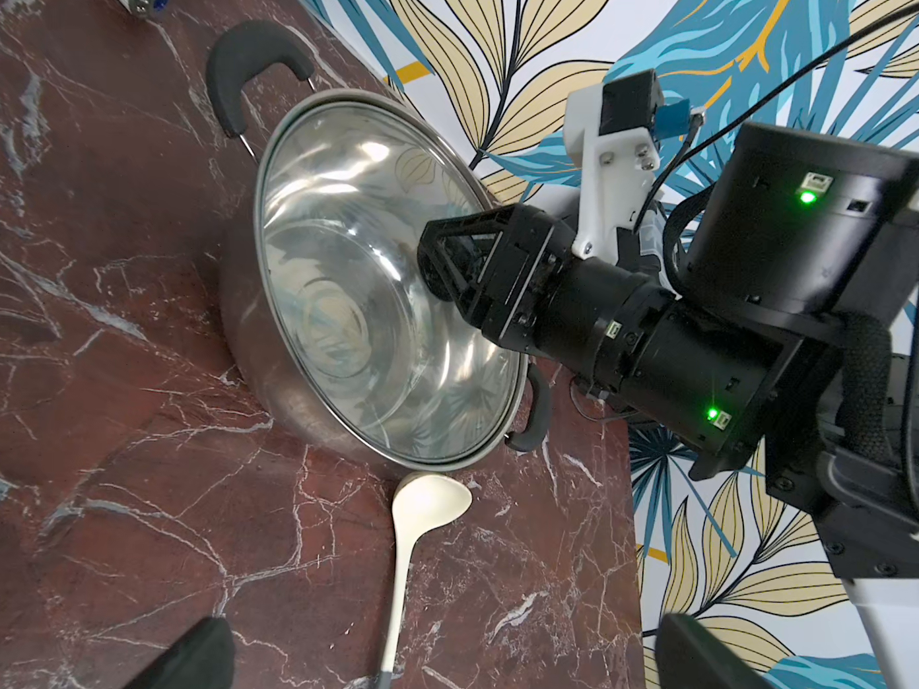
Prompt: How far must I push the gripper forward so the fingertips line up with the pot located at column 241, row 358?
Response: 20.0 centimeters

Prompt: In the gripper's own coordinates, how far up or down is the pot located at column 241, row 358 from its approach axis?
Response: Down by 2.9 centimeters

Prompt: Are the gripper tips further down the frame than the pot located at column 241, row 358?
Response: Yes

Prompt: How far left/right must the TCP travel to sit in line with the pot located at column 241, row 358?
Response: Left by 13.1 centimeters

